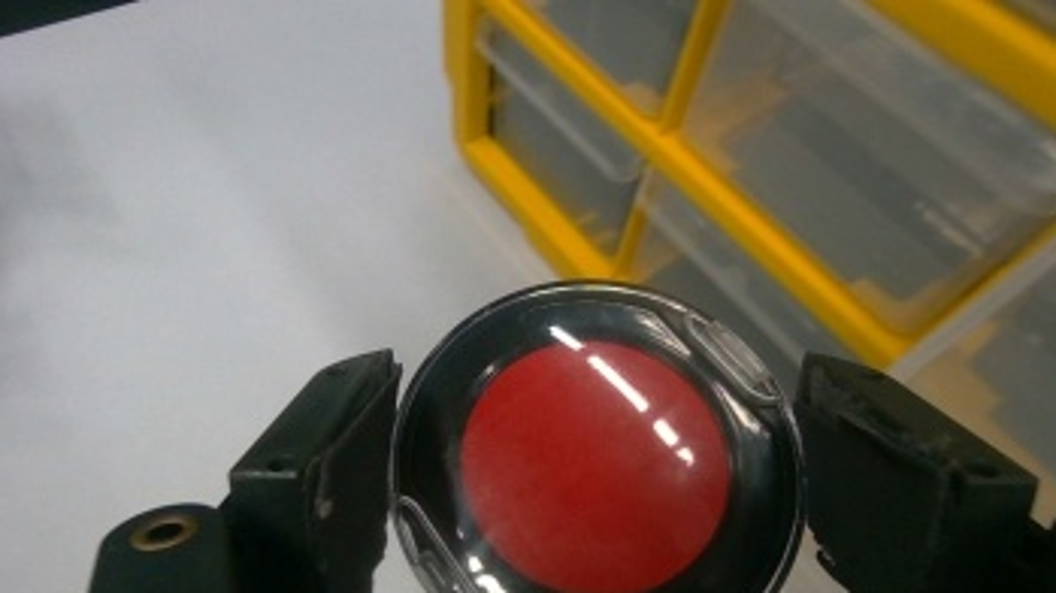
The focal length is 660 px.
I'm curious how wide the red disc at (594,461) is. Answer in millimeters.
33 mm

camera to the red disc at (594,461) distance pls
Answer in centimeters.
8.2 cm

